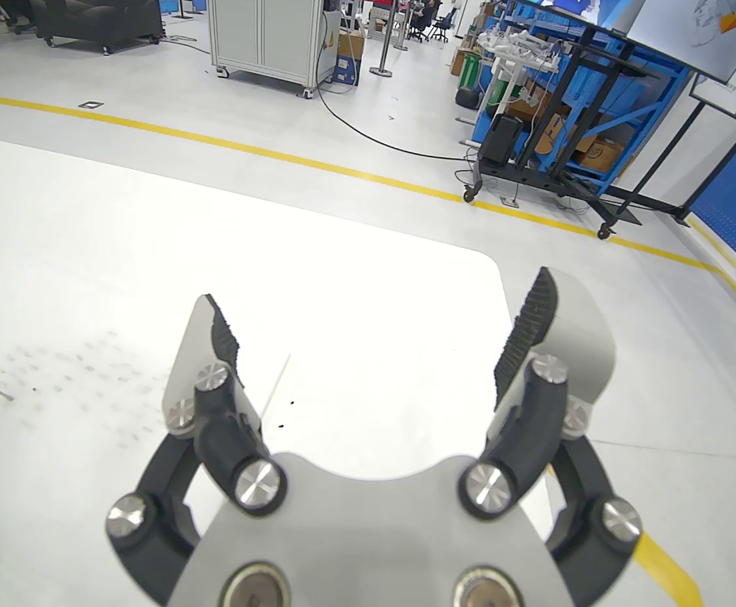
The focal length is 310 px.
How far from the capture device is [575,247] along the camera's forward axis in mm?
1789

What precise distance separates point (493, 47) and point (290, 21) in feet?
5.457

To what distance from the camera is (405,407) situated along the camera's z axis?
0.916ft

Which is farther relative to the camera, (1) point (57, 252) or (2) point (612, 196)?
(2) point (612, 196)

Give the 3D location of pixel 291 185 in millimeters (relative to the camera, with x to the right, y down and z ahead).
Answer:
(-427, -677, 1740)

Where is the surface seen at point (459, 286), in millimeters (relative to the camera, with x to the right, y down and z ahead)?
(118, -21, 391)

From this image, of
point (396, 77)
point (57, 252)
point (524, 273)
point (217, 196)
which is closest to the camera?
point (57, 252)

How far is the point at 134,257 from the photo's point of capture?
0.320 m

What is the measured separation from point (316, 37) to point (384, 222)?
80.79 inches

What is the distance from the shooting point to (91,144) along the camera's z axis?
1.638 meters

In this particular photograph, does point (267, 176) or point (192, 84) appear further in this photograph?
point (192, 84)

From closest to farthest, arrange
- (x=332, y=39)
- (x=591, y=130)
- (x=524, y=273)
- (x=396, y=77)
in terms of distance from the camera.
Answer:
(x=524, y=273), (x=591, y=130), (x=332, y=39), (x=396, y=77)

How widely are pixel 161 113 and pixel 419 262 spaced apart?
259.3 centimetres

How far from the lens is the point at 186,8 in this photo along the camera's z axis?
4.510 metres

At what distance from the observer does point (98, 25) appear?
7.775 ft

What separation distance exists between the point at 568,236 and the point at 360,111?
6.940ft

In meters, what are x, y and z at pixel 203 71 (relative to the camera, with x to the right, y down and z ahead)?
(-1.598, -2.250, 2.718)

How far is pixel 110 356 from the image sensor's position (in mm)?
252

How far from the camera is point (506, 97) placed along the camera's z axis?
7.706 feet

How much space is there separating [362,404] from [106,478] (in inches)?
7.46

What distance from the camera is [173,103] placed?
216.4 centimetres

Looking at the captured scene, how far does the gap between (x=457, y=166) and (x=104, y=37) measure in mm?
3529

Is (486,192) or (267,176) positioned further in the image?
(486,192)
